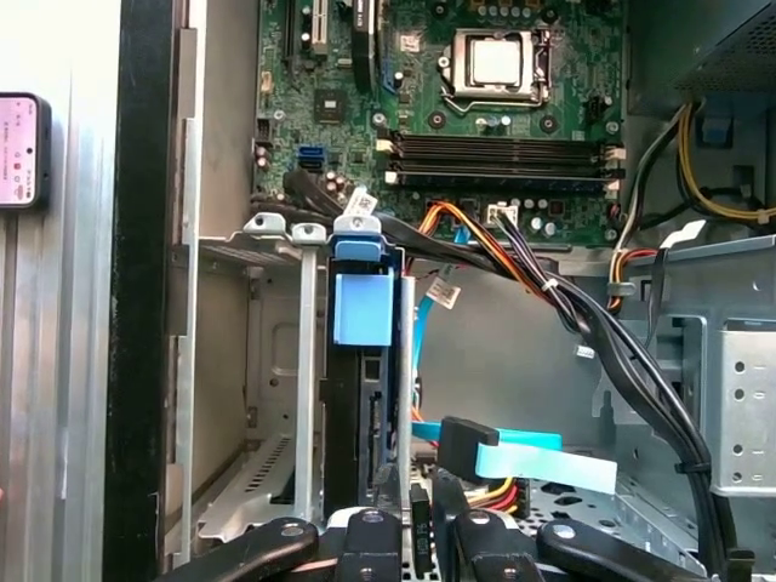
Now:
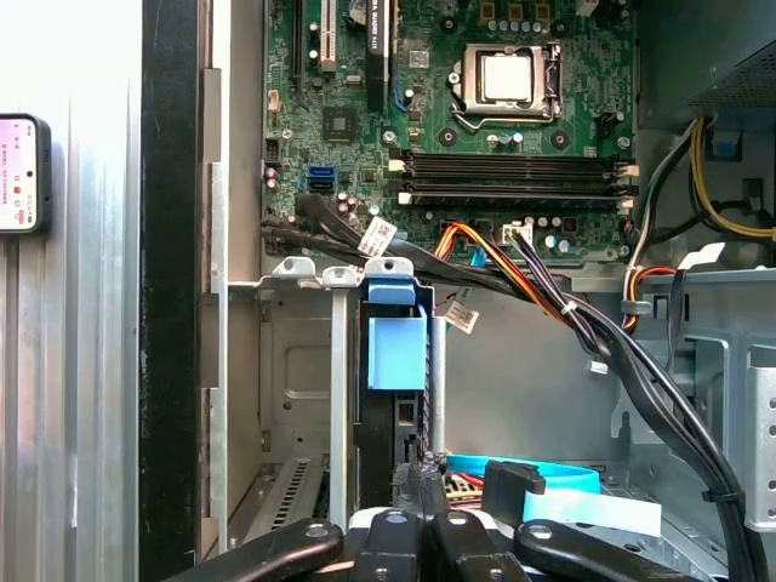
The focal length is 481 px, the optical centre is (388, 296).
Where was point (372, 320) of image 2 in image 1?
[339, 276]
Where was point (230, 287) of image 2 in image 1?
[202, 241]
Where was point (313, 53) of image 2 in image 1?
[305, 36]
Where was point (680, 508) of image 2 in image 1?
[661, 490]
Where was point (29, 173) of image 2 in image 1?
[29, 150]
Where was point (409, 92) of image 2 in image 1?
[398, 75]
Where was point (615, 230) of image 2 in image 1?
[602, 214]
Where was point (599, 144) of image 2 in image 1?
[587, 129]
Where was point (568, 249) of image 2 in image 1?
[554, 231]
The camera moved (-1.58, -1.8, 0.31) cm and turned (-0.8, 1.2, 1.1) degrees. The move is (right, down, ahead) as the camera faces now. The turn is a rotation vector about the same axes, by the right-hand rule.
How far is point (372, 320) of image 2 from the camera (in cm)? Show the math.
Match in image 1: (339, 276)
Lens distortion: small
Without the rotation = (339, 276) rotated by (0.8, -1.2, -1.1) degrees = (328, 270)
Disparity in y = 270 − 320 = -50 px
Pixels from centre = 270 − 296 = -26 px
Depth = (focal length × move down − pixels from centre × move ahead) / disparity = (481 × (-1.8) − (-26) × 0.31) / (-50) = (-865.8 − (-8.06)) / (-50) = -857.74 / (-50) = 17.2 cm
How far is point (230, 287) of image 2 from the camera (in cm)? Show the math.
Match in image 1: (202, 241)
Lens distortion: small
Without the rotation = (202, 241) rotated by (0.8, -1.2, -1.1) degrees = (189, 237)
Disparity in y = 237 − 287 = -50 px
Pixels from centre = 237 − 296 = -59 px
Depth = (focal length × move down − pixels from centre × move ahead) / disparity = (481 × (-1.8) − (-59) × 0.31) / (-50) = (-865.8 − (-18.29)) / (-50) = -847.51 / (-50) = 17.0 cm
